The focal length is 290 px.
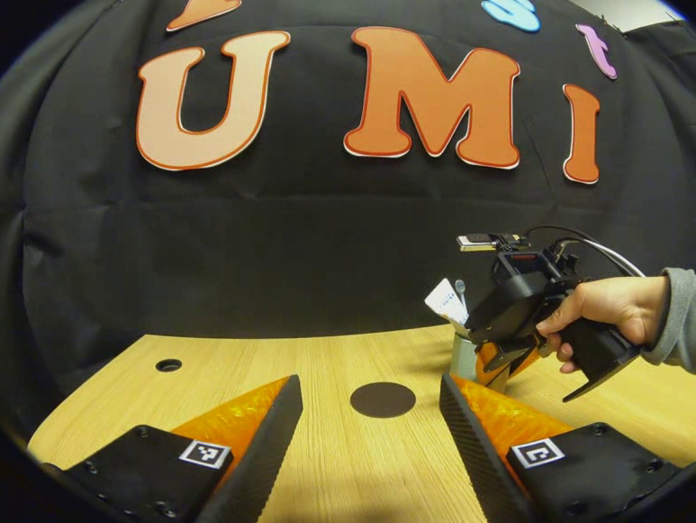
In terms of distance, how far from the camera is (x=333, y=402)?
0.388m

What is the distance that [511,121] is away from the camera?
18.91 inches

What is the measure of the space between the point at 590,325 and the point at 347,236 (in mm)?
429

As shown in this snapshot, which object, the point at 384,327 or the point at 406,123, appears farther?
the point at 384,327

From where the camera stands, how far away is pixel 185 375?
423 millimetres

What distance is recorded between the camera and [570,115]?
486mm

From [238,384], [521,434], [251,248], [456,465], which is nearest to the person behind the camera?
[521,434]

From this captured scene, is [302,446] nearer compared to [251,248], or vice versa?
[302,446]

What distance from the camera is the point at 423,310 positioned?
2.016 feet

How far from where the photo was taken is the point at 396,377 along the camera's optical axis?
17.93 inches

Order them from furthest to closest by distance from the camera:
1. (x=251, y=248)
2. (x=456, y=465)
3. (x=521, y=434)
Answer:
(x=251, y=248) → (x=456, y=465) → (x=521, y=434)

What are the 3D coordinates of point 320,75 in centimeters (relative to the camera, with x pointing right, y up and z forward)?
(-5.8, 37.8, 41.6)

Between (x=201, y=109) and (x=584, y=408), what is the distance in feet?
2.858

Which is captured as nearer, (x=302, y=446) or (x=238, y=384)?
(x=302, y=446)

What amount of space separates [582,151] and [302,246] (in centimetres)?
76.0

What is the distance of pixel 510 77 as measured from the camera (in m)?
0.442

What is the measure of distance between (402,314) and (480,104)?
0.540 m

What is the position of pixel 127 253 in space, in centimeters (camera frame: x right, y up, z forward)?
(-46.9, 1.7, 47.9)

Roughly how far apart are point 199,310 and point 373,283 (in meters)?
0.376

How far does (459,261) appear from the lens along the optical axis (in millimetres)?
585

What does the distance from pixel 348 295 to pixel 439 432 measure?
13.71 inches

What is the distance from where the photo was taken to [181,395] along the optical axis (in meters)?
0.365

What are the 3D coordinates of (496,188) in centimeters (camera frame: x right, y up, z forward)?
(31.4, 17.9, 53.7)
